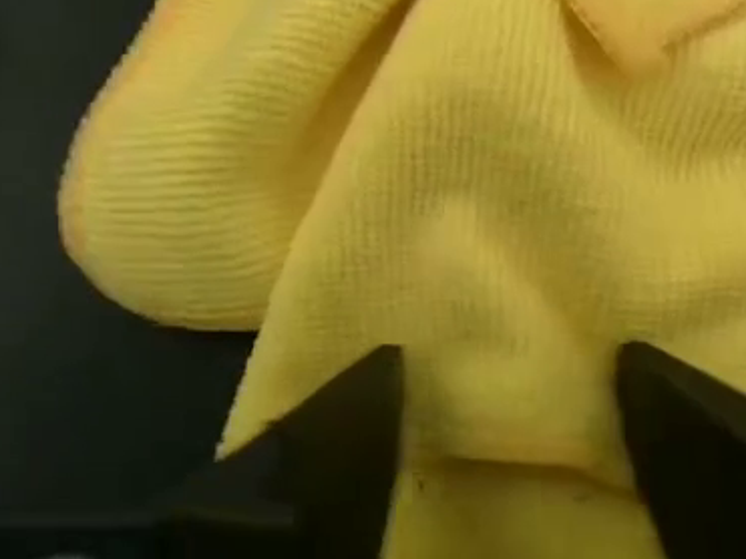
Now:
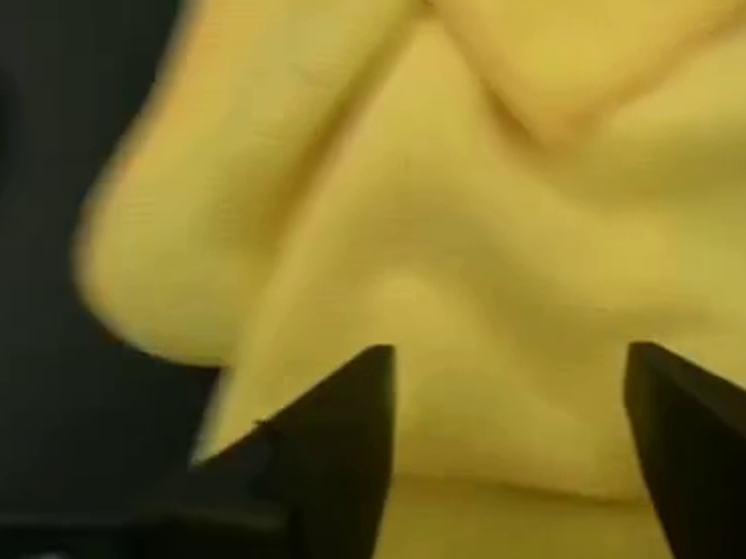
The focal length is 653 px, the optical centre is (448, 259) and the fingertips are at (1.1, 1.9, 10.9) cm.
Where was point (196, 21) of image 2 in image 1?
out of view
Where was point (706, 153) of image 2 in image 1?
out of view
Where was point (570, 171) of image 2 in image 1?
[652, 110]
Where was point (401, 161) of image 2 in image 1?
[452, 91]
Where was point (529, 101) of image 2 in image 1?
[609, 21]
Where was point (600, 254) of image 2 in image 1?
[687, 208]
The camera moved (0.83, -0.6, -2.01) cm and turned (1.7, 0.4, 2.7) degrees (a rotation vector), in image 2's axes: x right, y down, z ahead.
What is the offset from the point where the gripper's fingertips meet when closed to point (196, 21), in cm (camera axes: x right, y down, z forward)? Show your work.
In image 1: out of view, so can't triangulate
Depth by eye ≈ 15.1 cm
Right of the camera = (x - centre x) × depth / focal length = (196 - 448) × 15.1 / 653 = -5.8 cm
Down from the camera = (y - centre y) × depth / focal length = (21 - 259) × 15.1 / 653 = -5.5 cm
Offset = (right, down, depth) - fingertips = (-5.8, -5.5, 15.1) - (1.1, 1.9, 10.9) = (-6.9, -7.4, 4.2) cm
If I closed now, would that point be between the fingertips? no
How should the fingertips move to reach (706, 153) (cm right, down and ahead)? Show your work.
In image 1: out of view, so can't triangulate
Depth by eye ≈ 12.9 cm
Right of the camera = (x - centre x) × depth / focal length = (706 - 448) × 12.9 / 653 = 5.1 cm
Down from the camera = (y - centre y) × depth / focal length = (153 - 259) × 12.9 / 653 = -2.1 cm
Offset = (right, down, depth) - fingertips = (5.1, -2.1, 12.9) - (1.1, 1.9, 10.9) = (4.0, -4.0, 2.0) cm
If I closed now, would that point be between the fingertips? no
